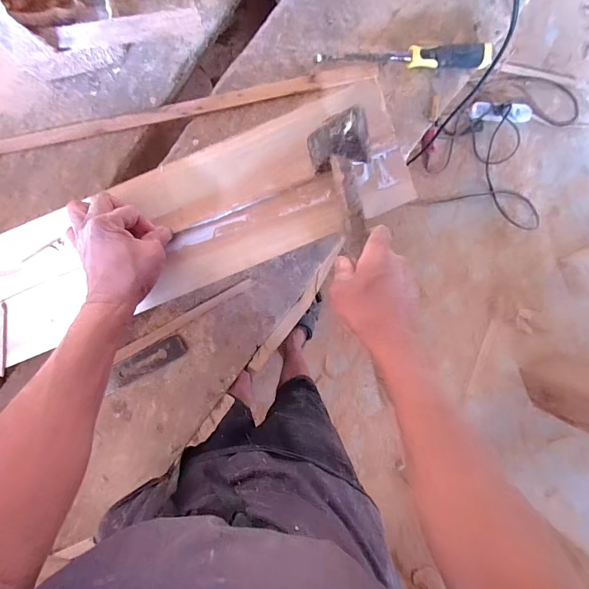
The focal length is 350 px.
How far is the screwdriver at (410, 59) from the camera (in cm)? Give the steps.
Opposite edges: (315, 56), (492, 56)
True size parallel to the image plane ≈ 26.9 cm
Size in pixels = 492 - 315 = 177 px
Depth = focal length · true size / size in pixels = 350 · 26.9 / 177 = 53.2 cm
